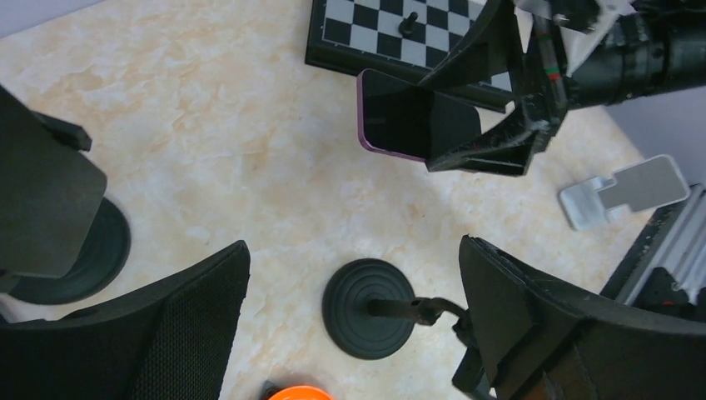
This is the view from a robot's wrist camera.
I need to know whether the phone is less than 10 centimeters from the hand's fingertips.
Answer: No.
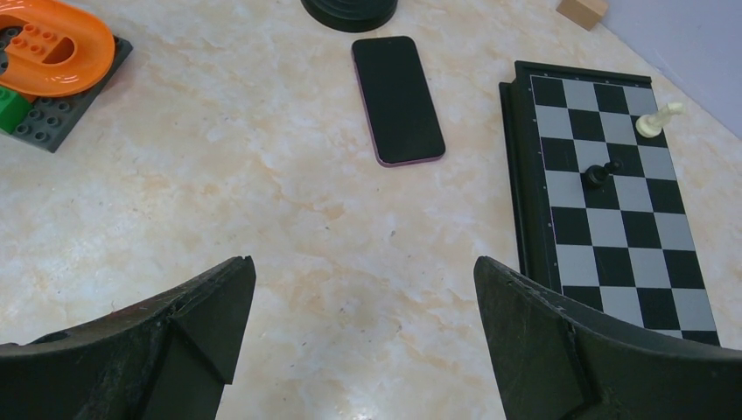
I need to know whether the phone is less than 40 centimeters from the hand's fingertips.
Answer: Yes.
